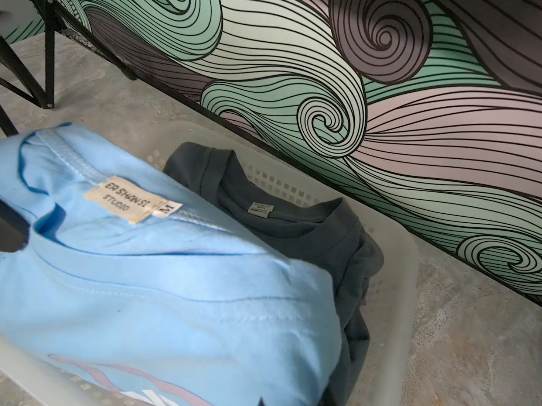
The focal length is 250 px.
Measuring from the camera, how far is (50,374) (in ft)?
0.67

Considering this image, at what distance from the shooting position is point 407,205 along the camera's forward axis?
403 millimetres

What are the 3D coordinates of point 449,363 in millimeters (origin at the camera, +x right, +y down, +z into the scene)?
(249, 208, 328)

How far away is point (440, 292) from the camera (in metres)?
0.38

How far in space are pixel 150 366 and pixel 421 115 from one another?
347 mm

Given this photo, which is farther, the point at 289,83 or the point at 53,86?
the point at 53,86

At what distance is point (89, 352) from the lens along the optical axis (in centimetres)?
14.7

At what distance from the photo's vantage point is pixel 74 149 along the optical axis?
140mm

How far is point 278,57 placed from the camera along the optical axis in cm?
35.6

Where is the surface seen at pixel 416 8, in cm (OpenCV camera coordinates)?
(14.3, -17.9, 22.8)

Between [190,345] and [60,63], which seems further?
[60,63]

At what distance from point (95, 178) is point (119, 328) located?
71 mm

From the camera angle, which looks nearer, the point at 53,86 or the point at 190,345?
the point at 190,345

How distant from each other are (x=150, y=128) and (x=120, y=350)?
0.39 m

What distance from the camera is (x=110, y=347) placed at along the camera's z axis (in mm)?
139

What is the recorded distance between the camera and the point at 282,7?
0.31m

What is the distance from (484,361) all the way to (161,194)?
46.7 cm

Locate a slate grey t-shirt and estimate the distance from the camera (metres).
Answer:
[298, 230], 0.330 metres
